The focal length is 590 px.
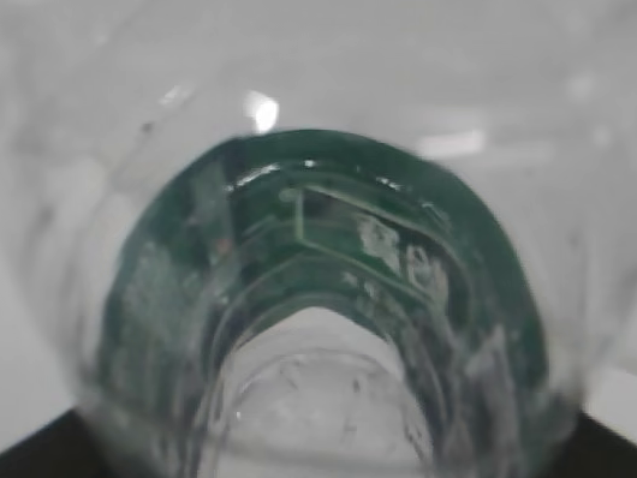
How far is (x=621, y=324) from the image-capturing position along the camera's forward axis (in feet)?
1.335

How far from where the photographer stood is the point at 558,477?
0.214 feet

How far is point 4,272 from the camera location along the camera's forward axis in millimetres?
356

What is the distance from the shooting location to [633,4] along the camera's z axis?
0.349m

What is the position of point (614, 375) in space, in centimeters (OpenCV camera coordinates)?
(19.5, 8.9, 39.8)

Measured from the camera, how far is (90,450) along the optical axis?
0.233ft

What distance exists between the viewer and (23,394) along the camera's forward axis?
0.933 ft

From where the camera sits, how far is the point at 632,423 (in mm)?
359

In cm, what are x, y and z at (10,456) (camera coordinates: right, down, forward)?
(-3.6, 2.5, 7.1)

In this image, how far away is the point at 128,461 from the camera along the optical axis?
0.074 m

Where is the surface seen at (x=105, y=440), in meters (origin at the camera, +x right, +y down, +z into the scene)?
(-0.026, 0.024, 0.074)

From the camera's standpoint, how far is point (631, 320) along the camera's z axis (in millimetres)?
419
